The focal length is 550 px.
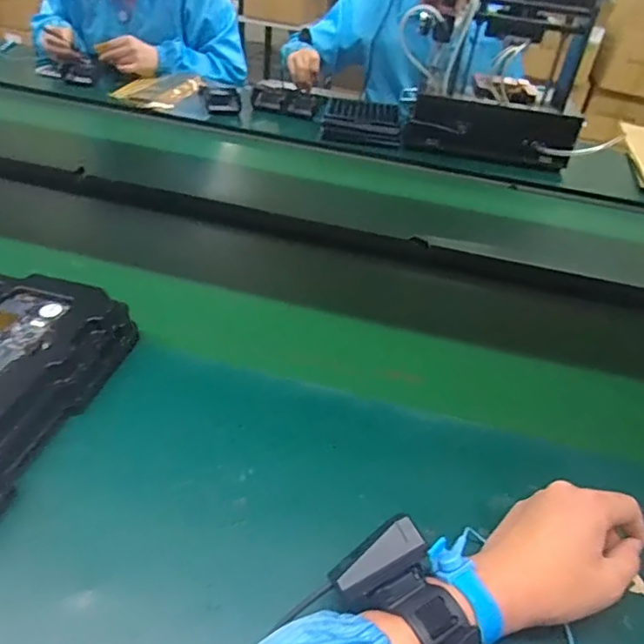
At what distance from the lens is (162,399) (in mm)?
521

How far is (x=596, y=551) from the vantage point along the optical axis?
1.292ft

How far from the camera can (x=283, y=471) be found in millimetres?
492

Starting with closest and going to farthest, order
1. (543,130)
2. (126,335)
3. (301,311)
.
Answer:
(126,335), (301,311), (543,130)

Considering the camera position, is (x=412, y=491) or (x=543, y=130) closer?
(x=412, y=491)

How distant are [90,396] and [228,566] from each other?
0.21 meters

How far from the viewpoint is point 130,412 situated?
507mm

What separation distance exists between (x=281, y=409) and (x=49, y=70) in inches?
45.02

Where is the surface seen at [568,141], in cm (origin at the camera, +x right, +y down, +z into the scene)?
(47.4, -34.7, 105.9)

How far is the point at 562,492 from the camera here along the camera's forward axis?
1.387ft

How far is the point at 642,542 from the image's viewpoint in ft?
1.42

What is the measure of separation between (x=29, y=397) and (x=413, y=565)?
34.3cm

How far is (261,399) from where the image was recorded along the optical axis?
0.54 m

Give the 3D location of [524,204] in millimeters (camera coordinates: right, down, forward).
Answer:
(391, -228, 1066)

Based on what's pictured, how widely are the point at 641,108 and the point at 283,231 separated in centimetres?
217.2

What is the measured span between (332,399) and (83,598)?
0.875ft

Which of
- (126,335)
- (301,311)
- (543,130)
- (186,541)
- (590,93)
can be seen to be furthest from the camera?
(590,93)

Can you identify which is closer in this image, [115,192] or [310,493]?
[310,493]

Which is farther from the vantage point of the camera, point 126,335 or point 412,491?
point 126,335

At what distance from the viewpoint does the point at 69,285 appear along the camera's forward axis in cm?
58.9

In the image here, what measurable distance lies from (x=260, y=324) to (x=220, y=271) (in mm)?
177

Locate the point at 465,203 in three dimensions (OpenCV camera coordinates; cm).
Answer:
(28.7, -23.8, 110.7)

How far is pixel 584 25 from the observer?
38.96 inches
